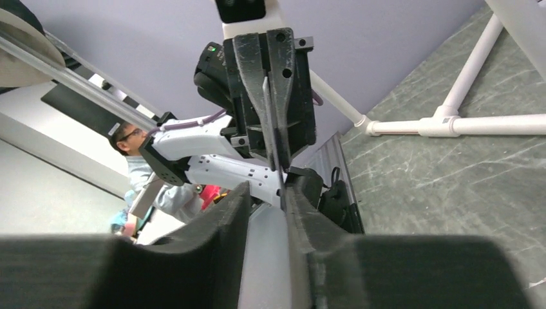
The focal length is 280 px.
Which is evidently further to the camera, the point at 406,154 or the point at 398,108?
the point at 398,108

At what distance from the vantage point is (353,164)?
0.651 metres

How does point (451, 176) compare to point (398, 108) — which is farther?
point (398, 108)

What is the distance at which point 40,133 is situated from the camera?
2311 millimetres

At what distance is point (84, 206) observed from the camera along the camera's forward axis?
2.434m

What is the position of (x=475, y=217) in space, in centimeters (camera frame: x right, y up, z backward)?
(25.6, -8.3, -35.9)

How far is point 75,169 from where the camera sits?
8.206 ft

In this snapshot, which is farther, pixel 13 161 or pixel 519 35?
pixel 13 161

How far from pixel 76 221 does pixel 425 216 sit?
277.7 cm

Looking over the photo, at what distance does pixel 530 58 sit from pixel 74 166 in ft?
9.983

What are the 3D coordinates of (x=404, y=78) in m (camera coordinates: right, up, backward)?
(0.313, 0.185, -0.687)

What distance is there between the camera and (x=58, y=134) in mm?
2376

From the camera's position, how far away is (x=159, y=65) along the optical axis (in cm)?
70.9

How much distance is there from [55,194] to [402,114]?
2.833 metres

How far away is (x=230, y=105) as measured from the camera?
13.56 inches

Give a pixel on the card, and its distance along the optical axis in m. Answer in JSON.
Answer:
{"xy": [273, 129], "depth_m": 0.191}

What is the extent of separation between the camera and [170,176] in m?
0.542

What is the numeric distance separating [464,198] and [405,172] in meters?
0.125
